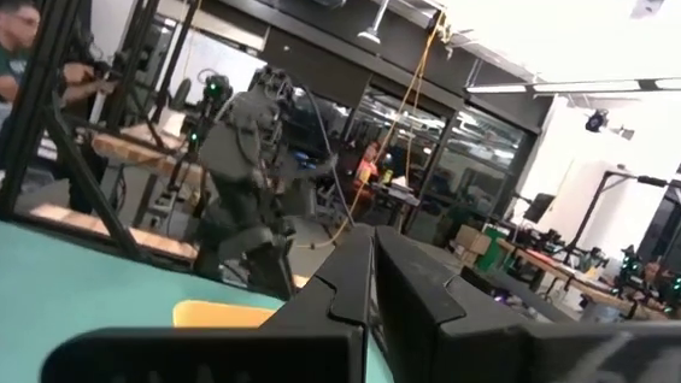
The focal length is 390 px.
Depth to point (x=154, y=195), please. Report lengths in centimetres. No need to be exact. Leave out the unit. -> 234
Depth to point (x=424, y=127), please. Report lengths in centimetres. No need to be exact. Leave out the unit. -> 455
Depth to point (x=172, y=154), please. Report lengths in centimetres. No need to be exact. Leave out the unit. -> 162
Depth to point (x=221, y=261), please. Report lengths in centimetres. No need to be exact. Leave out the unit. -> 75
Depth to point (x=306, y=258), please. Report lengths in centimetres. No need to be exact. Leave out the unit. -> 310
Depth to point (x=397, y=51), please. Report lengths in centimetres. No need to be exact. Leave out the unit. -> 429
